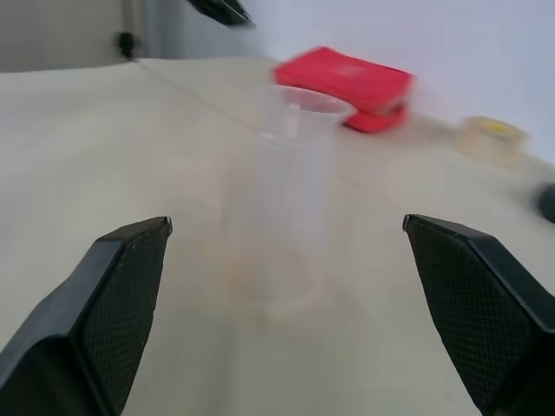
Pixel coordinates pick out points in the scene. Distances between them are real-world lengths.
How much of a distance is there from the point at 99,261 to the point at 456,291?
7.5cm

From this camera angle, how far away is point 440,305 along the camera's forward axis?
0.081 meters

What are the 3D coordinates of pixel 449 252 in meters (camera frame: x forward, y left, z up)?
(0.077, -0.041, -0.011)

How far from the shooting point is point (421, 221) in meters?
0.093

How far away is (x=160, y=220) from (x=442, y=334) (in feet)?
0.256

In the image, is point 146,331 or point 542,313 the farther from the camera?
point 146,331

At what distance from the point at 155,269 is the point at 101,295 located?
27 millimetres

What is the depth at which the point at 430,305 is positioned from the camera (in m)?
0.086

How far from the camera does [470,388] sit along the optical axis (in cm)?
7.0

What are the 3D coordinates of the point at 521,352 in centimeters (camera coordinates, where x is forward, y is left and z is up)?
(5.8, -4.3, -2.5)

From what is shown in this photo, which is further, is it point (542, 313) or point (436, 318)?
point (436, 318)

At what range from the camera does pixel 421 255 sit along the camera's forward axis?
0.091 metres

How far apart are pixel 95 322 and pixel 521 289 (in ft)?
0.247

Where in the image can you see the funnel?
(299,109)

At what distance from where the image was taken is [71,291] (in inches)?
2.37

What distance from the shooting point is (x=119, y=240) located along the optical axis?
0.074 metres

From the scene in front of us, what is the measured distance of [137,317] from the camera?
2.89 inches
